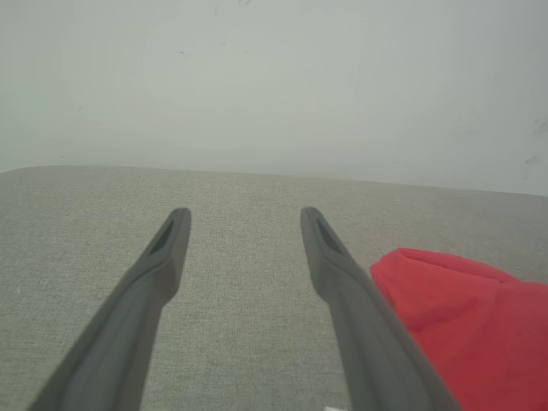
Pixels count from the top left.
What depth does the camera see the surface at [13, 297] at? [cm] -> The surface at [13, 297] sits about 21.2 centimeters away.
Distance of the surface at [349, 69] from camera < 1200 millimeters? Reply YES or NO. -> YES.
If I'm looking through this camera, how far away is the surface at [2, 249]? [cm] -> It's 25.2 centimeters away.
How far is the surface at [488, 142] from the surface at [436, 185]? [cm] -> It comes to 14.8 centimeters.
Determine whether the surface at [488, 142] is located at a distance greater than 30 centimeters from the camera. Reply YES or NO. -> YES.
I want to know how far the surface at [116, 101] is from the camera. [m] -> I'd estimate 0.520 meters.
